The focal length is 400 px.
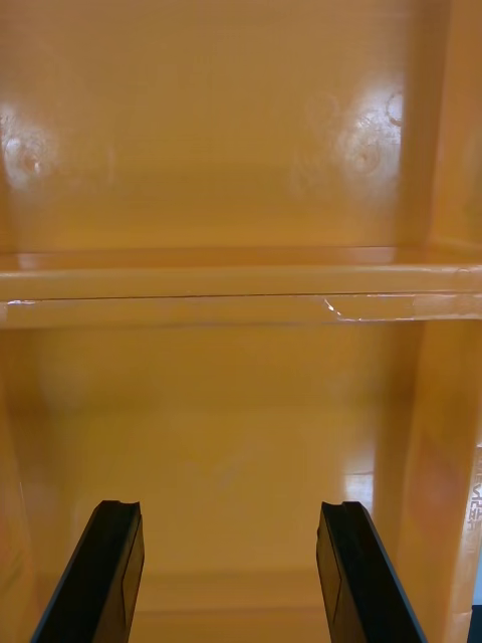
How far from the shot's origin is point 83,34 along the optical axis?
230mm

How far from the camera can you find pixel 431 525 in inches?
10.91

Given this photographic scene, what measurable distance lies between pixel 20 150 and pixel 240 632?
0.40 metres

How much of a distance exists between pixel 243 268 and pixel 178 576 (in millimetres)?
274

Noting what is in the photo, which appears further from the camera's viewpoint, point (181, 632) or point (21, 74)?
point (181, 632)

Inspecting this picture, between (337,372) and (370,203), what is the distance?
11.8cm

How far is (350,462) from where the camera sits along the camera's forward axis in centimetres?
30.5

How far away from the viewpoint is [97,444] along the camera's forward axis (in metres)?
0.29

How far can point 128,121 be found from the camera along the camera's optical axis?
0.24 m

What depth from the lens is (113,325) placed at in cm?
20.8

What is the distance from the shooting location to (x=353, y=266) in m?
0.20

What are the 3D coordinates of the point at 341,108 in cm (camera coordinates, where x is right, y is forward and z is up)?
(6.8, 24.3, 13.2)

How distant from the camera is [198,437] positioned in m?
0.30

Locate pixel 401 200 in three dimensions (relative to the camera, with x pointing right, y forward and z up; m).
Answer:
(0.110, 0.258, 0.079)

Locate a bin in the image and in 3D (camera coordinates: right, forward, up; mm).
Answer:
(242, 150), at (6, 248, 107)

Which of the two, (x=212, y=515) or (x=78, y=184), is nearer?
(x=78, y=184)

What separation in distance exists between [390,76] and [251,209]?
115 mm

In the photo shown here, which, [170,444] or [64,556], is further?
[64,556]
